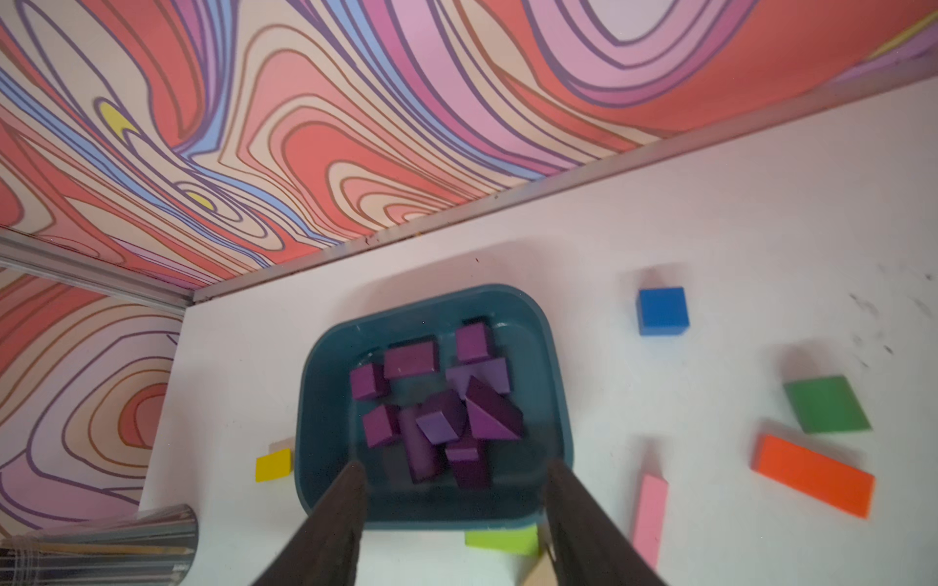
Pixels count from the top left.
<question>If a level laser beam moves upward across the image from its bottom, which of the pale pink bar or the green cube at (822,399) does it cross first?</question>
<answer>the pale pink bar</answer>
<question>Measuring in pixels up from the bottom edge of the photo, is the green cube at (822,399) at a lesser height than the pale pink bar?</question>
<answer>no</answer>
<question>Would the pale pink bar have to move leftward in the picture to reach its centre?</question>
<answer>yes</answer>
<question>To slide the pale pink bar toward the green cube at (822,399), which way should I push it, left or right, from the camera's view?</question>
<answer>right</answer>
